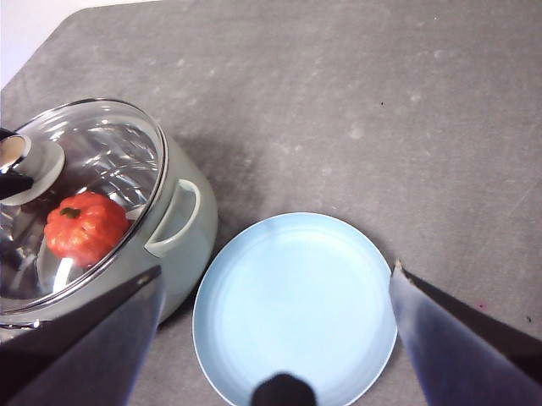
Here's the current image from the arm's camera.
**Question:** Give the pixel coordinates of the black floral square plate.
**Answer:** I can't answer that: there isn't a black floral square plate in the photo.

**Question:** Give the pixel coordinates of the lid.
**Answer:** column 102, row 161

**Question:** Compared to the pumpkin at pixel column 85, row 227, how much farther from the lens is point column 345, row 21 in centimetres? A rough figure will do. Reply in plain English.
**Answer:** My estimate is 23 centimetres.

